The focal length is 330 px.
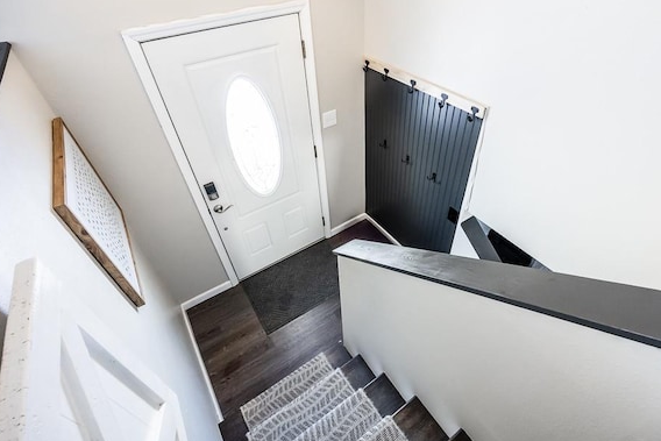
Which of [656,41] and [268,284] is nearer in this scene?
[656,41]

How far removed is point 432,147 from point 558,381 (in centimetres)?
170

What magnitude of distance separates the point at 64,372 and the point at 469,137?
2.01 meters

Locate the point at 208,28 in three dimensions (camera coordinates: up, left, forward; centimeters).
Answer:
(106, 67, 181)

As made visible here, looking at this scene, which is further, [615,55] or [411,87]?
[411,87]

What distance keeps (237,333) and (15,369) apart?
2380 millimetres

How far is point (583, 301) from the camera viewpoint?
68 centimetres

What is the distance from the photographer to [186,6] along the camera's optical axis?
1.70m

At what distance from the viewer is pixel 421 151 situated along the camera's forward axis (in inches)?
92.5

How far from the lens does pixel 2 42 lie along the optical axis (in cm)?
140

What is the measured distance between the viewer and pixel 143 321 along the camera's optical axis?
56.4 inches

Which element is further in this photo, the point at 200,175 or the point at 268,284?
the point at 268,284

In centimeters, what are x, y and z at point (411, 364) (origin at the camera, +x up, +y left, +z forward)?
(-65, -37, 152)

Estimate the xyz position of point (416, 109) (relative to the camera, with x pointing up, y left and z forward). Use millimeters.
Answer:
(748, -578, 2222)

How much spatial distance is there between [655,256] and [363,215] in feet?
7.85

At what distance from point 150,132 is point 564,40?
6.90 ft

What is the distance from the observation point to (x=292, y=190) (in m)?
2.78

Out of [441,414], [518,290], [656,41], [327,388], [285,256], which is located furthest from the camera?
[285,256]

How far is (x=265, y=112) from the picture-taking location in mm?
2295

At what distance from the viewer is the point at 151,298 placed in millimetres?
1804

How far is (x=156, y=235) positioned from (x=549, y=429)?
90.8 inches

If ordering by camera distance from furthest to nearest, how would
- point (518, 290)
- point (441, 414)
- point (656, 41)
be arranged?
point (441, 414), point (656, 41), point (518, 290)

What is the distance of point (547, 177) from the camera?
1.62m
